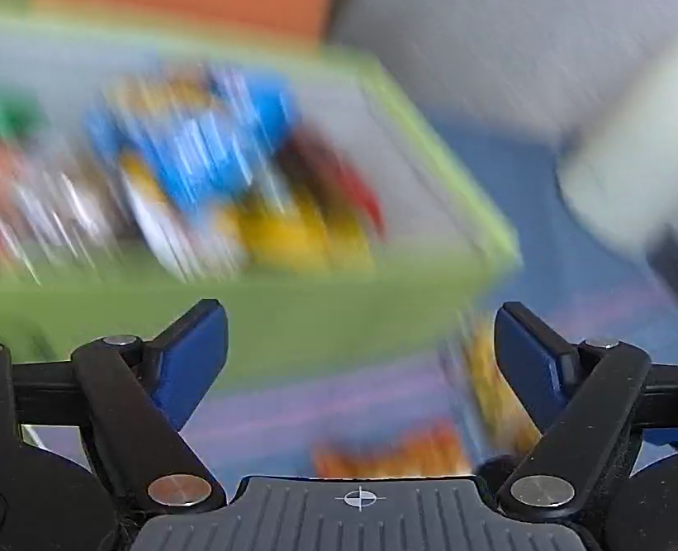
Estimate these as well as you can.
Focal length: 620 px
**Locate a green box and estimate the distance from the camera (inches).**
<274, 316>, 9.4 in

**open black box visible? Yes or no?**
no

